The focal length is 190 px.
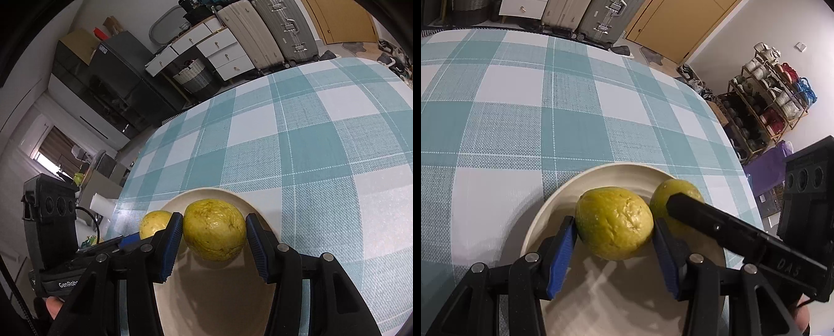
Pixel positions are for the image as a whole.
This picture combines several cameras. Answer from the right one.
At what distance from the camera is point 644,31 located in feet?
5.817

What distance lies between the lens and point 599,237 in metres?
0.096

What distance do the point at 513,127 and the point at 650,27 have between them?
7.381 ft

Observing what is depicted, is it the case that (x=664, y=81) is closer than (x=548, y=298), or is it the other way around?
(x=548, y=298)

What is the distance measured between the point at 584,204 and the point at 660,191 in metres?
0.065

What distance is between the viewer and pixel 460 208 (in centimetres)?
9.5

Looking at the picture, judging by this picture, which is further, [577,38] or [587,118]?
[577,38]

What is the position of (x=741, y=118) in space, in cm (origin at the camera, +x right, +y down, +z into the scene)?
(105.7, -45.8, 148.2)

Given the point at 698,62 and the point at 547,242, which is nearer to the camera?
the point at 547,242

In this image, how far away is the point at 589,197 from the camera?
11.0 cm

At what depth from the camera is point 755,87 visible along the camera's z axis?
54.05 inches

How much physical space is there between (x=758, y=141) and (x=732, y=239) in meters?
1.679

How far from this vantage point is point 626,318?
11.6 cm

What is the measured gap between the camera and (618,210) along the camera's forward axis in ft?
0.333

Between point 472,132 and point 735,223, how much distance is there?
221mm

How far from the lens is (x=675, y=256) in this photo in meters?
0.077

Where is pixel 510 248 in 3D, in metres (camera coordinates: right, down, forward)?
(-0.081, 0.056, 0.105)

